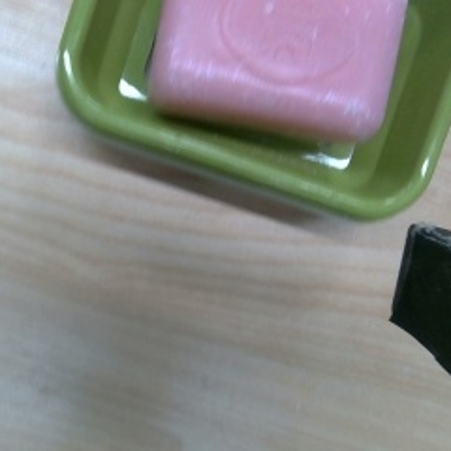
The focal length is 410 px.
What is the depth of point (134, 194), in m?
0.16
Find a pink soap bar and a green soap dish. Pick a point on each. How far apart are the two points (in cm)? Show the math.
Pink soap bar: pixel (269, 64), depth: about 12.0 cm
Green soap dish: pixel (357, 181), depth: about 14.4 cm
Gap across the image: about 4.9 cm
Depth gap = 14.4 - 12.0 = 2.4 cm
Distance = sqrt(gap across the image^2 + depth gap^2) = sqrt(4.9^2 + 2.4^2) = 5.5 cm
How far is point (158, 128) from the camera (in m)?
0.13
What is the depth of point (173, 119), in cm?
13.2
